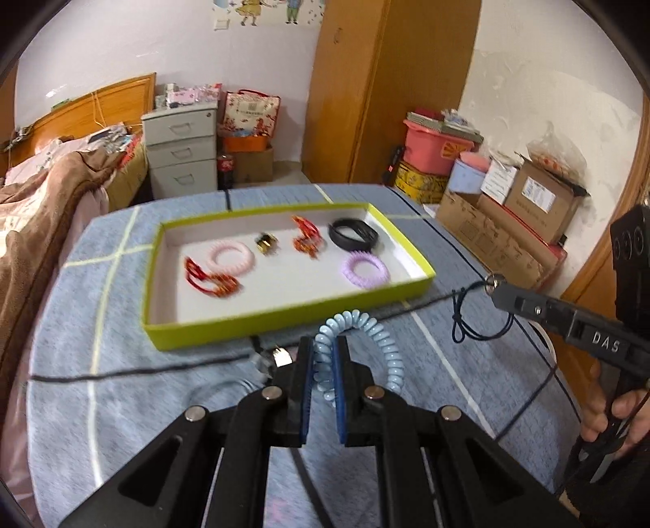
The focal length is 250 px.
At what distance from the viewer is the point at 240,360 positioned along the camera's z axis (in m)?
0.18

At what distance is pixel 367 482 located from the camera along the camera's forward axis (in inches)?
4.93

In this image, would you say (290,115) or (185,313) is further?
(290,115)

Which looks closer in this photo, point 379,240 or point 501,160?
point 379,240

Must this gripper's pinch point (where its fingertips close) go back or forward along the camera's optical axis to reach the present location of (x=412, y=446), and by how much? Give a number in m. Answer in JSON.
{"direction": "back", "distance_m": 0.081}

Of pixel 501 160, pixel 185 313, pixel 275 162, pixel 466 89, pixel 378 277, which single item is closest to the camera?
pixel 185 313

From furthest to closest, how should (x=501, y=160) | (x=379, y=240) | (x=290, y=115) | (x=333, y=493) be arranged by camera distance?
1. (x=290, y=115)
2. (x=501, y=160)
3. (x=379, y=240)
4. (x=333, y=493)

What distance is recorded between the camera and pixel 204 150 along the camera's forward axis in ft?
3.52

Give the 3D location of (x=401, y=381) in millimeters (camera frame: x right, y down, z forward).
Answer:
(42, 53, 117)

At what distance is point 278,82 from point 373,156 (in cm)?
94.9

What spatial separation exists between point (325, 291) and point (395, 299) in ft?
0.23

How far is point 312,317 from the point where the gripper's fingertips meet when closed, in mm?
81

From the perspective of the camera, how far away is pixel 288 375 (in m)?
0.09

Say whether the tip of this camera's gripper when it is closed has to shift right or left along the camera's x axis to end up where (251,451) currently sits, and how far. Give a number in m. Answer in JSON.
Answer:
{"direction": "left", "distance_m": 0.017}

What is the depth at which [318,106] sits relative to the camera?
1274 mm

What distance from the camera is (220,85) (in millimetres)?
1103

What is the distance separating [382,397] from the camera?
2.84 inches

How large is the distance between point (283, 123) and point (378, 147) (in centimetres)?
88.4

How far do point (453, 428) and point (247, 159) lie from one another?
5.456 feet

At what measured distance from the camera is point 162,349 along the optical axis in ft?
0.56

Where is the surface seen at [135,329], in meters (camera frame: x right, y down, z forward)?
(-0.169, 0.045, 0.178)

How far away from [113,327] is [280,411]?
0.687 ft

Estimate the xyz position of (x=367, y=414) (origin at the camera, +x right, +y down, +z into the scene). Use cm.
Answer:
(1.4, 4.2, 6.9)

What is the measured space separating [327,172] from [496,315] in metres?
1.25

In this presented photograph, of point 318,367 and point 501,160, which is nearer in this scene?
point 318,367

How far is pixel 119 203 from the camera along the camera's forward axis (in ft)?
2.39

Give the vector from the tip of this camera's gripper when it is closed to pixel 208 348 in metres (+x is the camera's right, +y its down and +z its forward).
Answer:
(-0.092, 0.022, 0.053)
